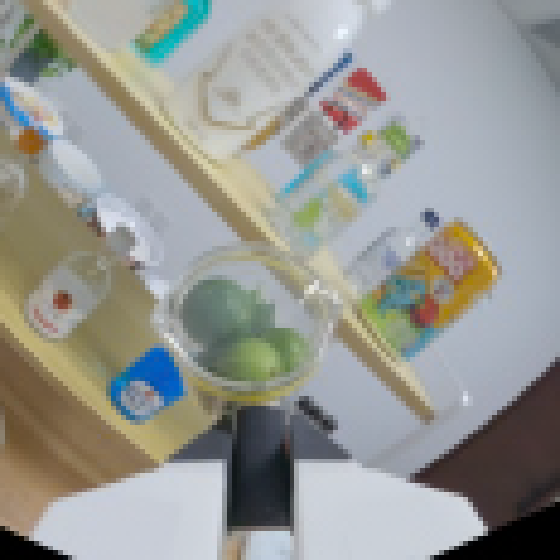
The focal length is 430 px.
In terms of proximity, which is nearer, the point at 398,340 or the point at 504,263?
the point at 398,340

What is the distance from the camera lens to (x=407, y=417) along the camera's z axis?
262.4 centimetres

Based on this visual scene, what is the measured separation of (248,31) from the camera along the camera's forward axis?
19.8 centimetres

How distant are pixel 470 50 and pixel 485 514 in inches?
108.82

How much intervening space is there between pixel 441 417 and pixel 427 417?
0.01 m

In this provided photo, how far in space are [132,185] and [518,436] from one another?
291.0 centimetres

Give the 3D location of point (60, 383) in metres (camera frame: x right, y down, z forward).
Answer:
(-0.144, 0.075, 0.251)

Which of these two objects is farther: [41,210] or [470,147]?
[470,147]

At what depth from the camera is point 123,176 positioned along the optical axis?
1.99m

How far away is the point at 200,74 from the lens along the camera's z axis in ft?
0.68

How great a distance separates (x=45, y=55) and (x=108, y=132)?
815 mm

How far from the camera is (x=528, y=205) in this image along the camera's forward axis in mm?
2152

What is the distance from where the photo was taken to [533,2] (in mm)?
1476

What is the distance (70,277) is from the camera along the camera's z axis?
244mm

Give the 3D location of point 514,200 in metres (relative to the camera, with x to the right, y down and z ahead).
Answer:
(1.357, -0.407, 2.134)

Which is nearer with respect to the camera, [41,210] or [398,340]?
[398,340]

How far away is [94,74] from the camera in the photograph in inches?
7.22

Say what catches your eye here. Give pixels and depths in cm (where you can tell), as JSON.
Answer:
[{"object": "large white bottle", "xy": [292, 41], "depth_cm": 19.5}, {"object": "teal label", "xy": [185, 12], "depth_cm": 27.9}, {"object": "small clear glass bowl", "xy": [253, 330]}, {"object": "wooden shelf", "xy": [147, 113], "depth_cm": 19.2}]
